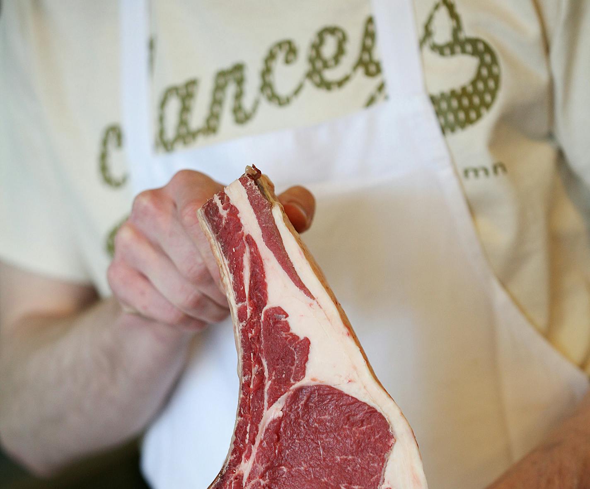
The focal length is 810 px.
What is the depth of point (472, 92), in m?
0.573
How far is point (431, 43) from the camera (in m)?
0.573
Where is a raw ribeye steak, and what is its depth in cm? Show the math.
Position in the image: (298, 362)
Endpoints: (232, 183), (345, 487)
Span in the image = sqrt((345 - 232)^2 + (487 - 183)^2) = 324 px
Actual span: about 17.5 cm
Depth = focal length * actual span / span in the image = 810 * 17.5 / 324 = 43.8 cm
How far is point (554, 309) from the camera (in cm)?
62.1
